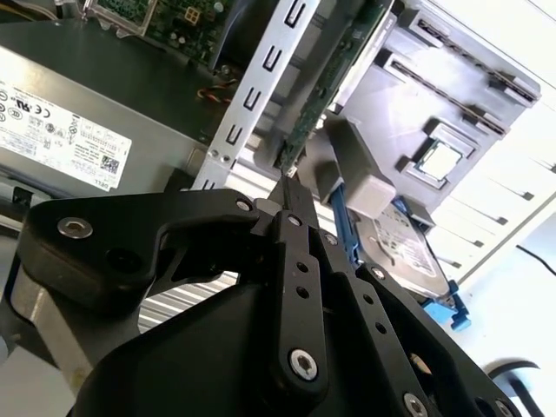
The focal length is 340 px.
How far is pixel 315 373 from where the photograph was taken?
2.43 inches

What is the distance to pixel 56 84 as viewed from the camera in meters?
0.19

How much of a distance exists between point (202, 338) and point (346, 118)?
0.32 meters

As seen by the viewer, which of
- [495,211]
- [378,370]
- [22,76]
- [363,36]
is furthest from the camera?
[495,211]

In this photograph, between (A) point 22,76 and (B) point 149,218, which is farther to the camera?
(A) point 22,76

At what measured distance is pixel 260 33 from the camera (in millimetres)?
175

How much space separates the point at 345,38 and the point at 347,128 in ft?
0.27

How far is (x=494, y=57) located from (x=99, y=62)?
33.5cm

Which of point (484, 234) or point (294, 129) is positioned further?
point (484, 234)

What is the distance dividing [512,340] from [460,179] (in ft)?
6.15

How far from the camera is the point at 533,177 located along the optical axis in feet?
1.27

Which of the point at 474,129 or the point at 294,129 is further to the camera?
the point at 474,129

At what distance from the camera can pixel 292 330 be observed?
6.8cm

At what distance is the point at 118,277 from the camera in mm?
65

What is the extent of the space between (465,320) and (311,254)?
0.23 meters

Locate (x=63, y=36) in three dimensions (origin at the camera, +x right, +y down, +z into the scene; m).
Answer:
(-0.143, -0.115, 0.228)

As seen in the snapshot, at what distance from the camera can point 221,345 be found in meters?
0.07

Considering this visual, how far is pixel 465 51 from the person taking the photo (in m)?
0.31

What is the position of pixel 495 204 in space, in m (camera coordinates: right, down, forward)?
(0.260, -0.004, 0.406)

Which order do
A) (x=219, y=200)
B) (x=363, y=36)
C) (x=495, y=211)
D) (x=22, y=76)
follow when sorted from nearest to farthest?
(x=219, y=200)
(x=22, y=76)
(x=363, y=36)
(x=495, y=211)

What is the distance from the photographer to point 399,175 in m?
0.38

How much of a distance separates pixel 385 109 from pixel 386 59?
5.4 centimetres

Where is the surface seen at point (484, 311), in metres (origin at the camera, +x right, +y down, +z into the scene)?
(1.013, 0.507, 1.663)
